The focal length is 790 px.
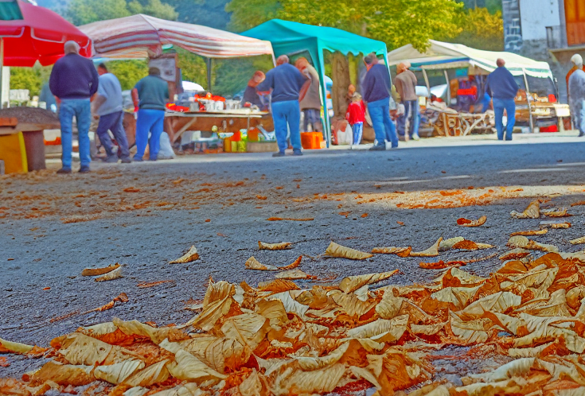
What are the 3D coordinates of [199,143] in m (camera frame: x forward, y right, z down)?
(17.64, -2.09, -1.22)

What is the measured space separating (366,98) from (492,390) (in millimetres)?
12332

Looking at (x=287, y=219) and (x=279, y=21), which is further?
(x=279, y=21)

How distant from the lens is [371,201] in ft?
18.9

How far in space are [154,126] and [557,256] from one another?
1102 cm

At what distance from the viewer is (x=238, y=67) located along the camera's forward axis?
141 ft

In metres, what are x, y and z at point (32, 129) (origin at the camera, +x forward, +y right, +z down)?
(10.86, -3.62, -0.96)

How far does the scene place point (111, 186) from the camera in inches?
324

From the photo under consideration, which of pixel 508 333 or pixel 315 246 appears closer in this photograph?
pixel 508 333

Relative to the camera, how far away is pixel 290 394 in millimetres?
1690

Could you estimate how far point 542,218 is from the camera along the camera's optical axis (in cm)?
446

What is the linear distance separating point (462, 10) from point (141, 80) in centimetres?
3631

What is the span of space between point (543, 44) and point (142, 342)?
32332 millimetres

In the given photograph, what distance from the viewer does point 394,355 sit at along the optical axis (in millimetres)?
1841

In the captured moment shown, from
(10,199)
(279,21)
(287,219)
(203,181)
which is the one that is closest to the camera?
(287,219)

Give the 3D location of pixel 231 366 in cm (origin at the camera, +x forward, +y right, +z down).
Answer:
(187, -15, 40)

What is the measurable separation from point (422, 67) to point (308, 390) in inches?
952

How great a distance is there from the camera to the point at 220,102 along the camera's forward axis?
54.8ft

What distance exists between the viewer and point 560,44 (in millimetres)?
31665

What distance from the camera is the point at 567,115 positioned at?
953 inches

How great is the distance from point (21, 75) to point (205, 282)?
3919 cm

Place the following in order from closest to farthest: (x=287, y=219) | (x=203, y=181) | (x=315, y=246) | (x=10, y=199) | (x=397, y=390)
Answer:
(x=397, y=390) < (x=315, y=246) < (x=287, y=219) < (x=10, y=199) < (x=203, y=181)

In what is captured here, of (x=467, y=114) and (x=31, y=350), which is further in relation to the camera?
(x=467, y=114)
